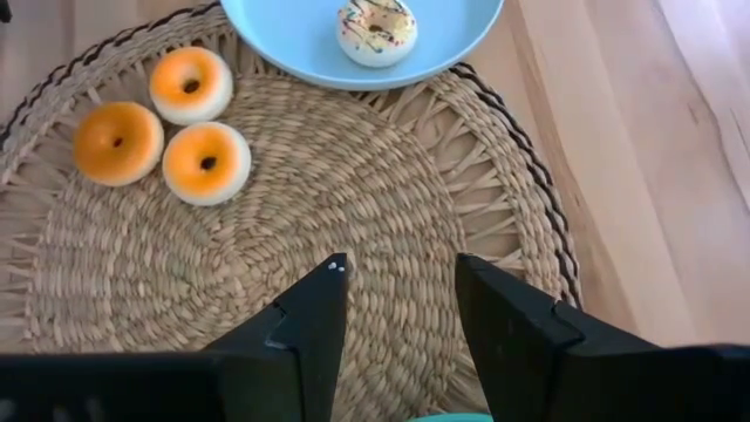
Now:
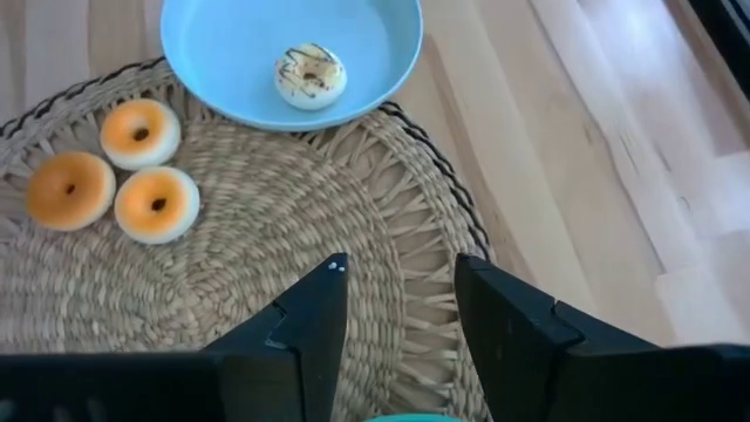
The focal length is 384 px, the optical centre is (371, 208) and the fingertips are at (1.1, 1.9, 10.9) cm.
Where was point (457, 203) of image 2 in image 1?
[534, 181]
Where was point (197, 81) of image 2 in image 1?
[252, 29]
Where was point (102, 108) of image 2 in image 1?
[151, 56]
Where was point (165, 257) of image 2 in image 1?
[213, 220]
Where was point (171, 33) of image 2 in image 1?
out of view
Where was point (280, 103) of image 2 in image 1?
[341, 58]
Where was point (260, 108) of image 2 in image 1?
[320, 62]
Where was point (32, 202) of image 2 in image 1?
[79, 153]
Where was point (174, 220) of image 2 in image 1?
[223, 182]
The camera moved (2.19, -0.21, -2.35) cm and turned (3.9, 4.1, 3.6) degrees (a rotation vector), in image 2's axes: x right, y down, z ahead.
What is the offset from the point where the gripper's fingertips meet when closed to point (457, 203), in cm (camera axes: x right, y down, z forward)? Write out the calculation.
In image 1: (534, 181)
Lens distortion: small
Without the rotation = (534, 181) rotated by (-3.9, -4.1, -3.6) degrees = (501, 199)
Parallax in x = 501 - 457 = 44 px
Pixels from centre = 501 - 371 = 130 px
Depth = (focal length · move right - pixels from centre · move ahead) / parallax = (384 · 2.19 - 130 · (-2.35)) / 44 = (840.96 - (-305.5)) / 44 = 1146.46 / 44 = 26.1 cm
Right of the camera = (x - centre x) · depth / focal length = (457 - 371) · 26.1 / 384 = 5.8 cm
Down from the camera = (y - centre y) · depth / focal length = (203 - 208) · 26.1 / 384 = -0.3 cm
From the fingertips = (right, down, depth) - fingertips = (5.8, -0.3, 26.1) - (1.1, 1.9, 10.9) = (4.7, -2.2, 15.2) cm
Between the fingers? no
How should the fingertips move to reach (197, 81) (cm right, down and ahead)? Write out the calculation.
In image 1: (252, 29)
Lens distortion: small
Without the rotation = (252, 29) rotated by (-3.9, -4.1, -3.6) degrees = (215, 64)
Parallax in x = 215 - 197 = 18 px
Pixels from centre = 215 - 371 = -156 px
Depth = (focal length · move right - pixels from centre · move ahead) / parallax = (384 · 2.19 - (-156) · (-2.35)) / 18 = (840.96 - 366.6) / 18 = 474.36 / 18 = 26.4 cm
Right of the camera = (x - centre x) · depth / focal length = (197 - 371) · 26.4 / 384 = -12.0 cm
Down from the camera = (y - centre y) · depth / focal length = (81 - 208) · 26.4 / 384 = -8.7 cm
From the fingertips = (right, down, depth) - fingertips = (-12.0, -8.7, 26.4) - (1.1, 1.9, 10.9) = (-13.1, -10.6, 15.5) cm
Between the fingers? no
